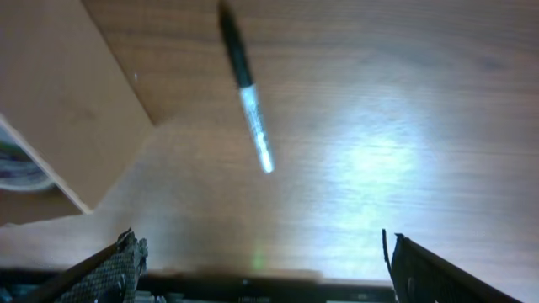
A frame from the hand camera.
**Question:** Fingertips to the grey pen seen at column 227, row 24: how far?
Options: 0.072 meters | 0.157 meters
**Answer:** 0.157 meters

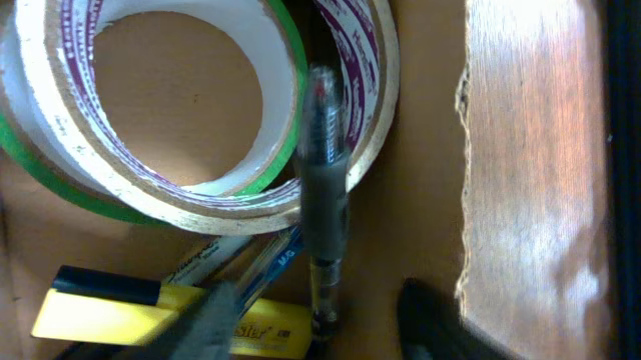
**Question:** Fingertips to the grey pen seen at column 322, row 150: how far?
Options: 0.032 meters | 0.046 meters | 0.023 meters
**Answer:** 0.046 meters

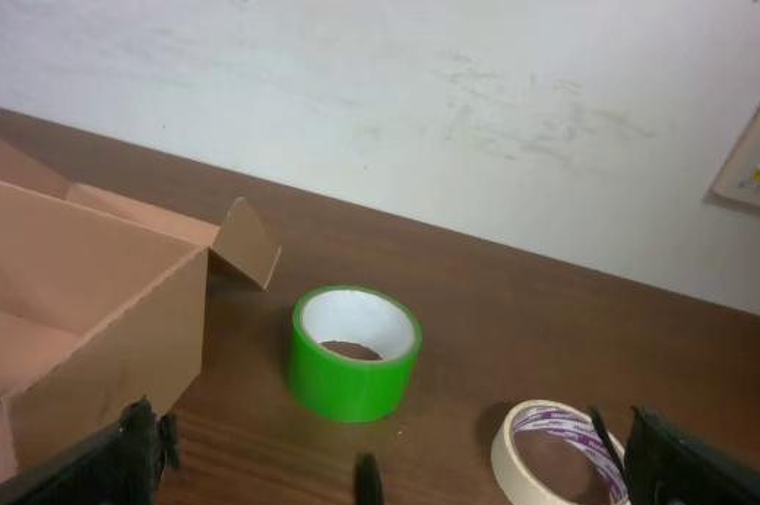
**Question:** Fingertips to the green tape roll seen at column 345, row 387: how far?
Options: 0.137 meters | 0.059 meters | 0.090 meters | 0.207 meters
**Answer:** 0.207 meters

